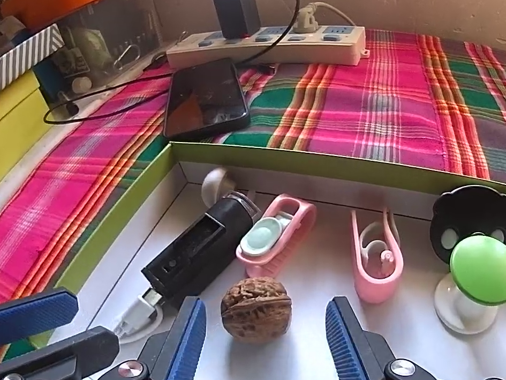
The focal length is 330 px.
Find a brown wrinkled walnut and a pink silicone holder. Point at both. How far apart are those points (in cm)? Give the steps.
Brown wrinkled walnut: at (255, 308), depth ≈ 12.8 cm
Pink silicone holder: at (375, 262), depth ≈ 14.4 cm
Offset across the image ≈ 5.6 cm
Depth offset = 14.4 - 12.8 = 1.6 cm
Distance = √(offset across the image² + depth offset²) = √(5.6² + 1.6²) = 5.8 cm
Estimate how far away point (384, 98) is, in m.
0.26
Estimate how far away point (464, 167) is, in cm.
18.9
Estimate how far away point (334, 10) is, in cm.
36.9
